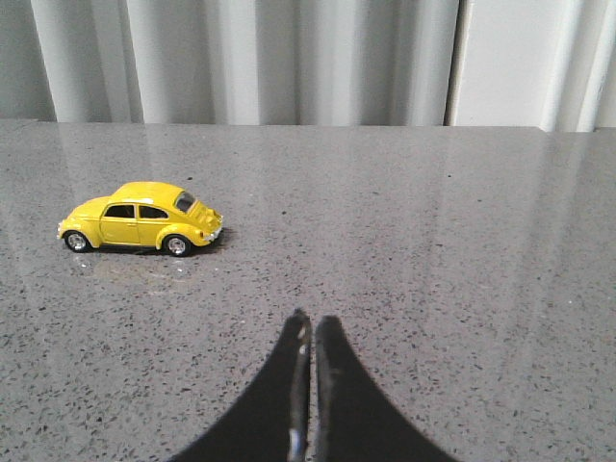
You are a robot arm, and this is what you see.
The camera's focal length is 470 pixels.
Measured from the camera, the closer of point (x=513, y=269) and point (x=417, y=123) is point (x=513, y=269).
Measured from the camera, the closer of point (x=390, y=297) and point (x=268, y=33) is point (x=390, y=297).
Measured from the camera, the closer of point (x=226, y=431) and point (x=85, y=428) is point (x=226, y=431).
